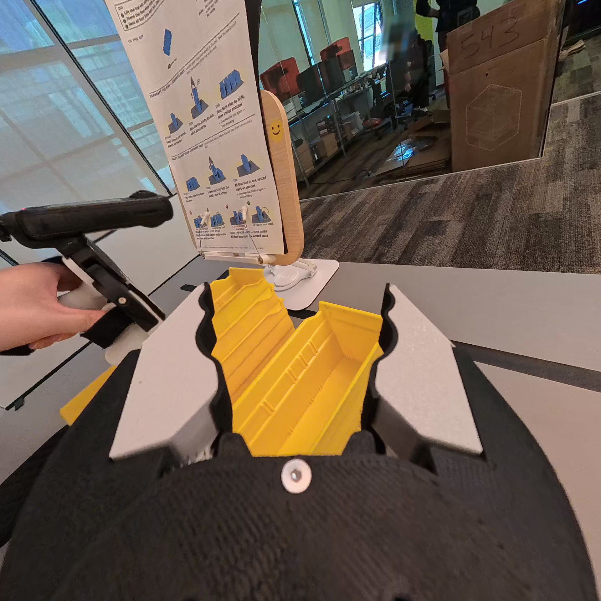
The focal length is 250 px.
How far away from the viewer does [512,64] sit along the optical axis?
1.661 m

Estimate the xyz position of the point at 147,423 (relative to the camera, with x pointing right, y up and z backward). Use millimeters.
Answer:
(-38, -31, -64)

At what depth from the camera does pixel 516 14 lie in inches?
59.91

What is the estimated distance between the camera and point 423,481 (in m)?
0.049

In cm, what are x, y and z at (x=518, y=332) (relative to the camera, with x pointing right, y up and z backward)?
(27.1, -4.0, -31.4)

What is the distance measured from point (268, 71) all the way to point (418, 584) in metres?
4.479

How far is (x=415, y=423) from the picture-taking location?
6.3 cm

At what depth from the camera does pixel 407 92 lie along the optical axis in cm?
395.5

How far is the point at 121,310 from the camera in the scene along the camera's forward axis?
0.768 ft

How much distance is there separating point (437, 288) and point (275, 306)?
0.269 metres

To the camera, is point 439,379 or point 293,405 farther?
point 293,405

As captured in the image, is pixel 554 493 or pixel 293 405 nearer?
pixel 554 493

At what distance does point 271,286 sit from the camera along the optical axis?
1.169 ft

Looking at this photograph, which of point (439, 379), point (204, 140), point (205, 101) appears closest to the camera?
point (439, 379)

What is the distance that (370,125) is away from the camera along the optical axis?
175.24 inches

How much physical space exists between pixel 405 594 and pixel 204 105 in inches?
20.43

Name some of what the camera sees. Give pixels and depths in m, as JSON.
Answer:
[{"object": "cardboard box", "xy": [497, 97], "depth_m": 1.801}, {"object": "grey table", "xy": [455, 309], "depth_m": 0.373}, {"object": "wooden-edged stand", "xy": [285, 182], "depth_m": 0.350}]

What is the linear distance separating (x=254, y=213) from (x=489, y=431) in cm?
41.1
